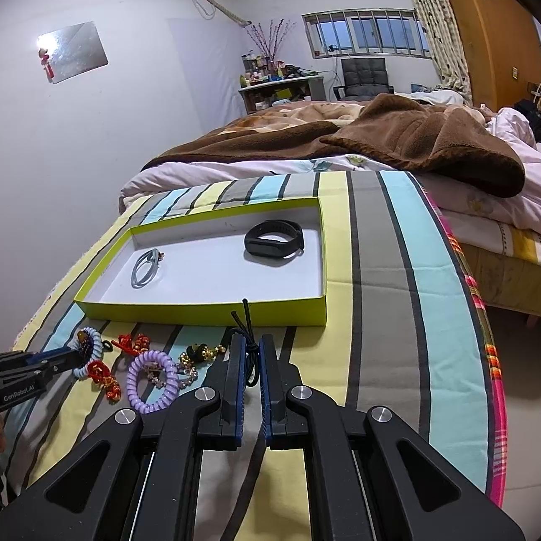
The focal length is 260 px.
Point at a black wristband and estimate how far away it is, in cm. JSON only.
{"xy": [259, 247], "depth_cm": 25.8}
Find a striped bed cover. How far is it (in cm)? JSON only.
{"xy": [405, 340], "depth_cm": 15.8}
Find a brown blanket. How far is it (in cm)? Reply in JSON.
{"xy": [403, 134], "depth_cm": 46.3}
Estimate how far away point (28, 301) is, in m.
0.954
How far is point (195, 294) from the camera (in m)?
0.253
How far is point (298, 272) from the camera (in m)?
0.240
